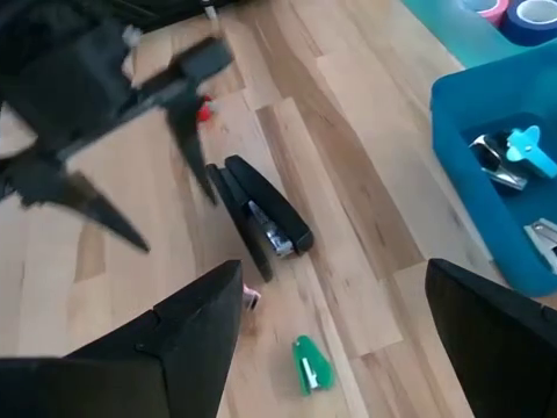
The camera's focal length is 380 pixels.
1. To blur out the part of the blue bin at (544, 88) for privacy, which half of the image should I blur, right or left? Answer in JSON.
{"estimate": "right"}
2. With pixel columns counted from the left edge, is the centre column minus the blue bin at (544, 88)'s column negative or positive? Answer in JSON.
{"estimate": "negative"}
